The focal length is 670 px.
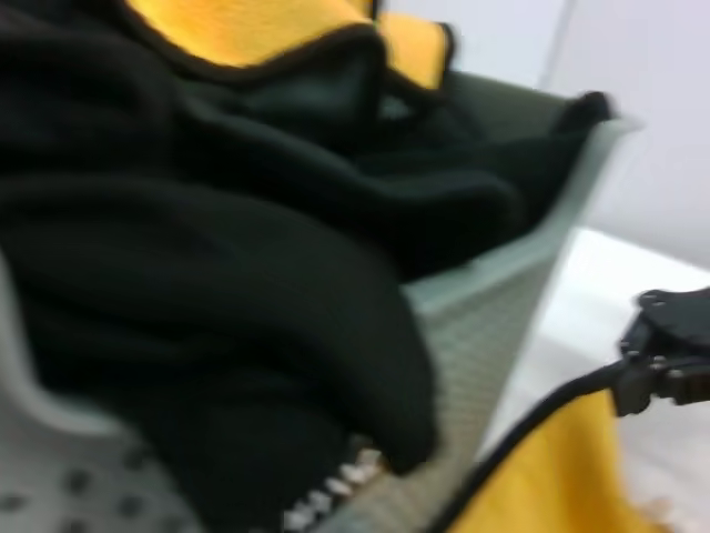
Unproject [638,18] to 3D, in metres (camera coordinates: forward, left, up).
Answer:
(0.804, -0.342, 0.296)

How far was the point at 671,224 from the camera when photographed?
0.85 metres

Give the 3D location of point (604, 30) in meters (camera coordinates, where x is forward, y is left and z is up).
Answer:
(0.825, -0.310, 0.289)

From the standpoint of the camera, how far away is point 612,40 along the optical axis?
0.82 meters

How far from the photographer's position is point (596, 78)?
33.18 inches

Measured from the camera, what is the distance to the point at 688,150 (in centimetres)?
81.9

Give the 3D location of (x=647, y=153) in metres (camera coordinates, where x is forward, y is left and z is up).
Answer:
(0.840, -0.369, 0.143)

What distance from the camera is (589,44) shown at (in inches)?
32.92

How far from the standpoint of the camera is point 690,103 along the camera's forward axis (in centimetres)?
80.4

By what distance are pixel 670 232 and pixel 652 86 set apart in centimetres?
18.1

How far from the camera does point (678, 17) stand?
786 mm

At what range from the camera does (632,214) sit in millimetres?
866

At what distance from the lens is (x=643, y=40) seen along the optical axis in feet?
2.65
